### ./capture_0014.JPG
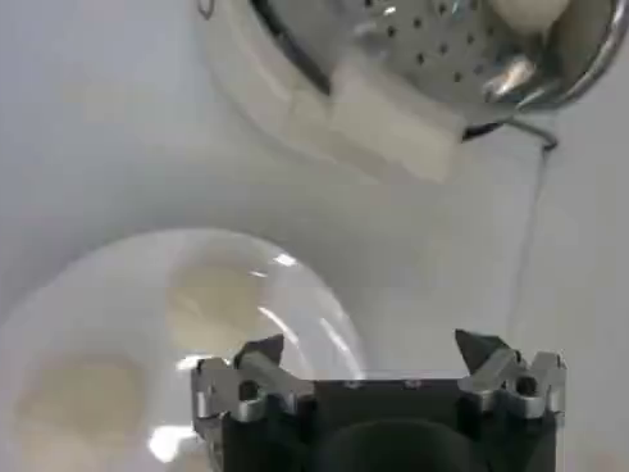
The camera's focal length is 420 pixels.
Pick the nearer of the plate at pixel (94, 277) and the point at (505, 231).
The plate at pixel (94, 277)

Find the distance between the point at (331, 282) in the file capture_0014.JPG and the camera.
~16.5 inches

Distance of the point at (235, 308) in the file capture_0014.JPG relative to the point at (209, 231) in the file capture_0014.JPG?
~2.9 inches

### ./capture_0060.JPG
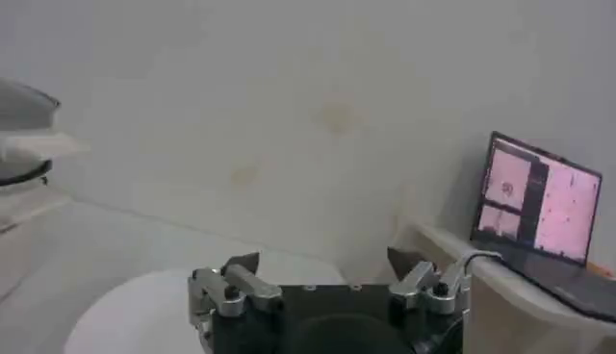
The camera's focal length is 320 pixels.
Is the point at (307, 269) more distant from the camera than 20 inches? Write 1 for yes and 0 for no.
1

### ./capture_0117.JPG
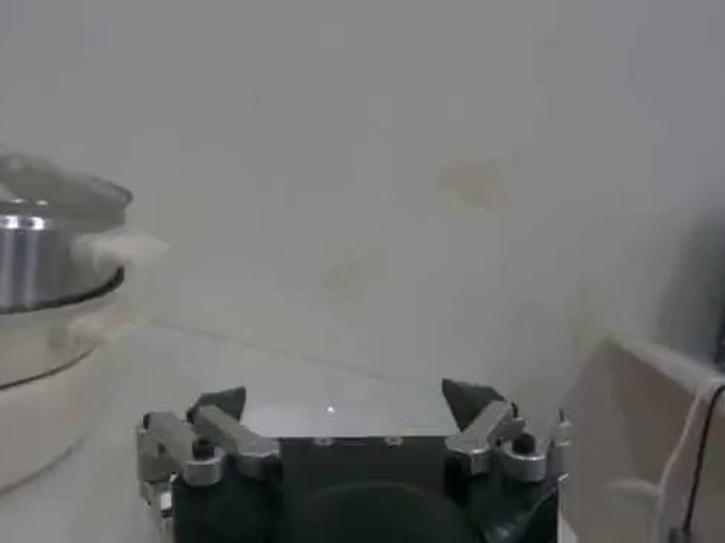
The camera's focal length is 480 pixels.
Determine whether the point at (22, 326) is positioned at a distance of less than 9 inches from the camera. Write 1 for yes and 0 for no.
0

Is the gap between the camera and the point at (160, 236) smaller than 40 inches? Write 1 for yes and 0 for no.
1

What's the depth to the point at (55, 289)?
~12.2 inches

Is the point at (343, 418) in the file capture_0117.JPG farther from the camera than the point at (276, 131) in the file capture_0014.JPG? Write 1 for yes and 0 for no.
1

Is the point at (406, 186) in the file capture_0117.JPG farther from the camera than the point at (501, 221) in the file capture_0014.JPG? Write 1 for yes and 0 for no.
1

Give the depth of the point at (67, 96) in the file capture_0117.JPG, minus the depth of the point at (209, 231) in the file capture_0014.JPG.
11.2 inches

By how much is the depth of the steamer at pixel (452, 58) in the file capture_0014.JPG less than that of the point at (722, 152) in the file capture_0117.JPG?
17.1 inches

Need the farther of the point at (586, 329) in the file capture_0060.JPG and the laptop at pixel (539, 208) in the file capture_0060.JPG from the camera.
The laptop at pixel (539, 208) in the file capture_0060.JPG

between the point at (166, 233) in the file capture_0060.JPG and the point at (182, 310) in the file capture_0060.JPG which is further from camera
The point at (166, 233) in the file capture_0060.JPG

